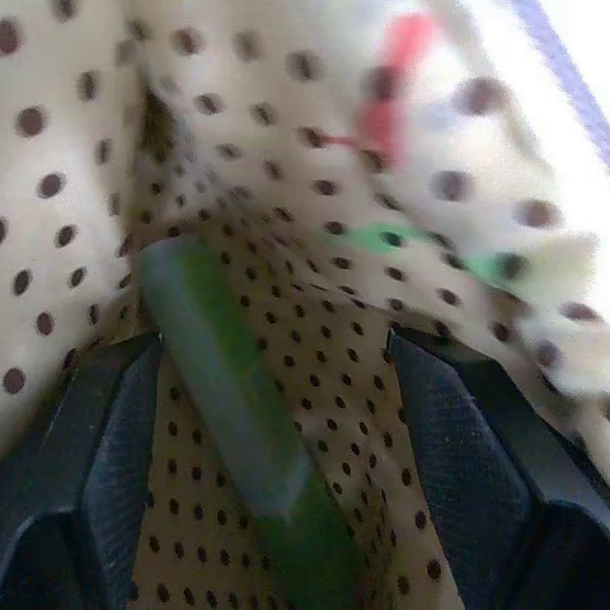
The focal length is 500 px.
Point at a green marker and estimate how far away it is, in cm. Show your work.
Location: (238, 407)
Endpoints: (215, 446), (288, 410)
Size in pixels = sqrt((288 - 215)^2 + (446 - 410)^2) = 81 px
Real size: about 1.9 cm
Depth = focal length * real size / size in pixels = 500 * 1.9 / 81 = 11.7 cm
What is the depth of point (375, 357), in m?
0.12
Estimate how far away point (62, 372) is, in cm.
8.0
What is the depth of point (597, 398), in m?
0.06
